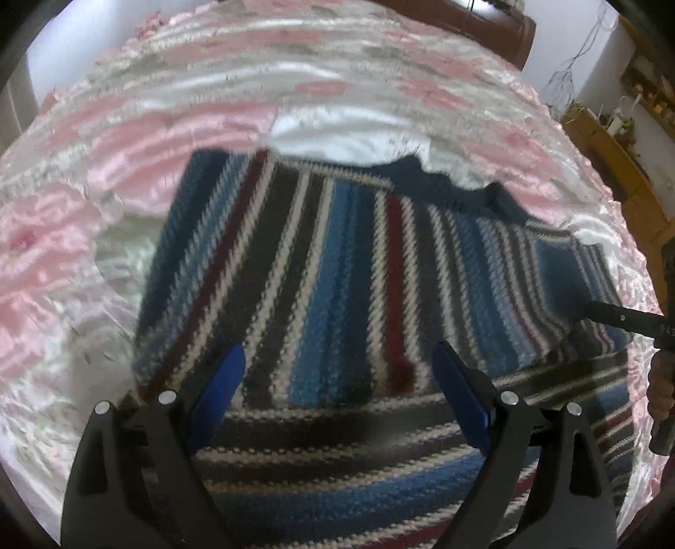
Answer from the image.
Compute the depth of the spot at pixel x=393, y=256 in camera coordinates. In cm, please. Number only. 16.9
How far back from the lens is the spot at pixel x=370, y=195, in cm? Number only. 19.3
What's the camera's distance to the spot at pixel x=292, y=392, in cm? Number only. 11.4
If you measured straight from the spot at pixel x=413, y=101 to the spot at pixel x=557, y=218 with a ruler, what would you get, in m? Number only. 0.293
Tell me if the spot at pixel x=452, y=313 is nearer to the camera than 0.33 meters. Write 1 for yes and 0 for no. 1
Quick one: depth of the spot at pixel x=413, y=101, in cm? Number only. 33.8
